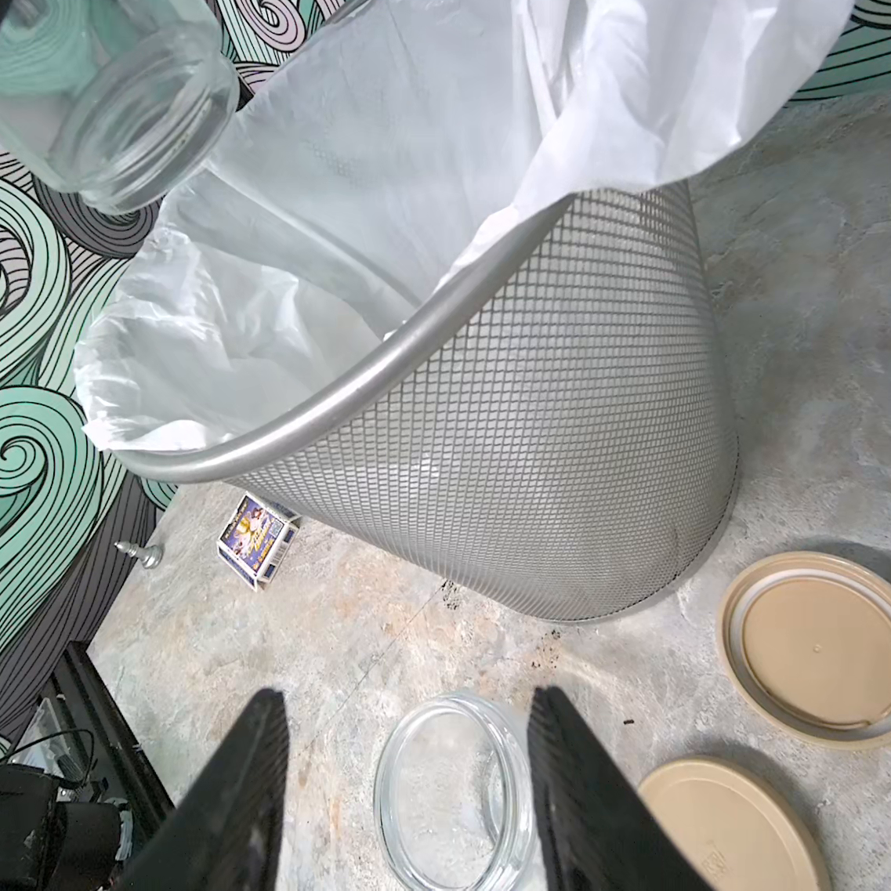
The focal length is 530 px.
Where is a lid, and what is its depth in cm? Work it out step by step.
Pixel: (827, 650)
Edge pixels: (779, 723), (877, 576)
Apparent size = √((877 - 779)² + (723 - 576)²) = 177 px
Physical size ≈ 8.2 cm
Distance from the camera = focal length · physical size / apparent size = 530 · 8.2 / 177 = 24.6 cm
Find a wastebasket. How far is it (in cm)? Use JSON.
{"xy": [519, 448], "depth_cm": 17.1}
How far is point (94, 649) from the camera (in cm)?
69.1
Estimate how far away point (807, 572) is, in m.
0.278
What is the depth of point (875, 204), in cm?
35.9
